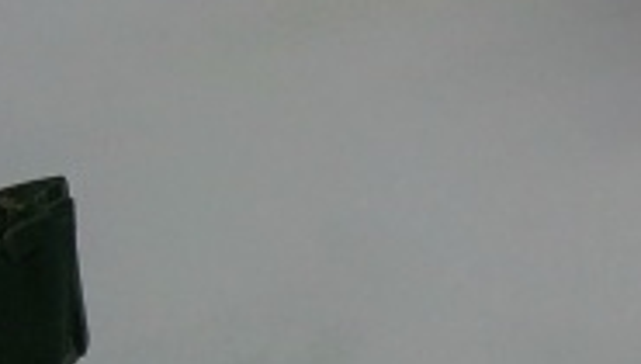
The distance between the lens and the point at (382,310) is 20 cm.
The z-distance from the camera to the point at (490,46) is 29 cm.
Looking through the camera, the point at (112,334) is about 19 cm away.
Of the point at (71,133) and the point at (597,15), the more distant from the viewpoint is the point at (597,15).
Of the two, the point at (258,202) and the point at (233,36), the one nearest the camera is the point at (258,202).
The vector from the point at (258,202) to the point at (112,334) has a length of 6 cm.
